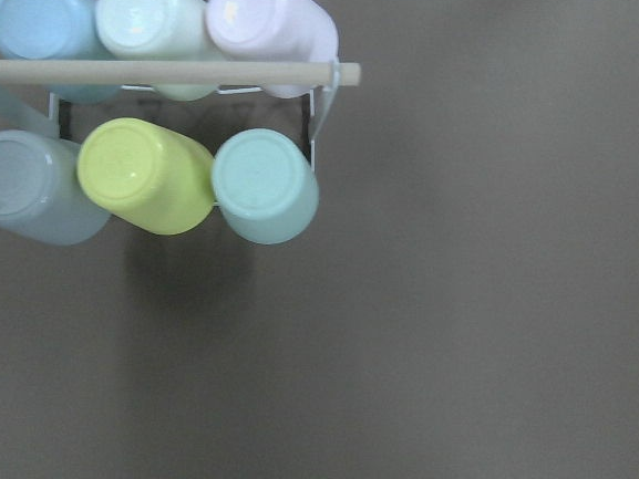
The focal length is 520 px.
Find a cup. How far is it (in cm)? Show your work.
Pixel: (20, 186)
Edge pixels: (25, 236), (48, 139)
Size in pixels = √((48 - 25)² + (236 - 139)²) = 100 px
Real size ≈ 6.4 cm
Distance from the camera = focal length × real size / size in pixels = 520 × 6.4 / 100 = 33.3 cm
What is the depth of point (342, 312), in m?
0.471
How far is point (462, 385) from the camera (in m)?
0.463
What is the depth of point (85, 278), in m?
0.465
